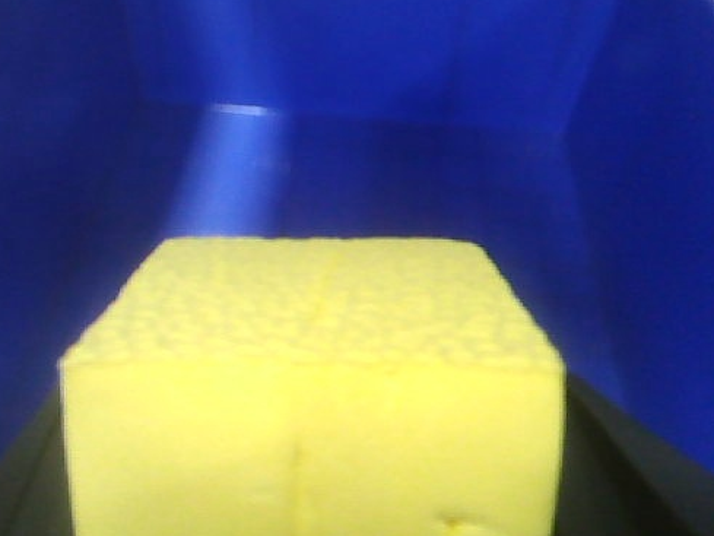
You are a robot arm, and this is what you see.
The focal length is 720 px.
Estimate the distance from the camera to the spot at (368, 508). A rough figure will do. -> About 8 centimetres
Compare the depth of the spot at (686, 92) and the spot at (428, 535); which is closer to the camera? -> The spot at (428, 535)
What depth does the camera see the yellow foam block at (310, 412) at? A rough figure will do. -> About 8 centimetres
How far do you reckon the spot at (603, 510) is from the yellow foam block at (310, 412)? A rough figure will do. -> About 4 centimetres
